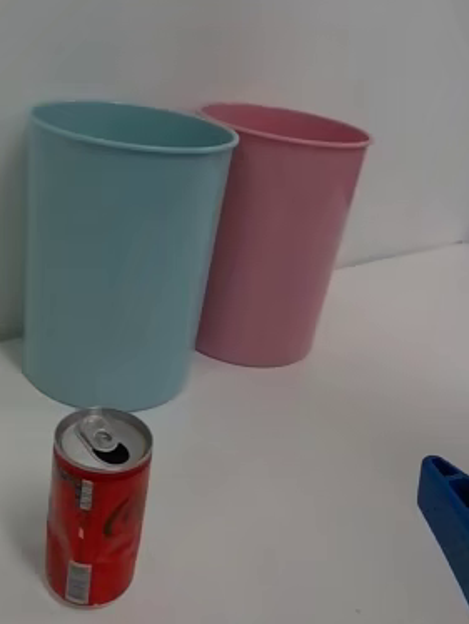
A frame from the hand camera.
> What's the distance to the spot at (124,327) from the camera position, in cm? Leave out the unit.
50.7
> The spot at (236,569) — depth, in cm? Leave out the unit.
41.2
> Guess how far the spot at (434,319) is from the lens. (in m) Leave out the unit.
0.821
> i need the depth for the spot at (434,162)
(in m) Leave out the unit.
0.950
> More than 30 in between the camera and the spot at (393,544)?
nope
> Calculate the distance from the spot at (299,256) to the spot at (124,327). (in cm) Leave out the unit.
18.2
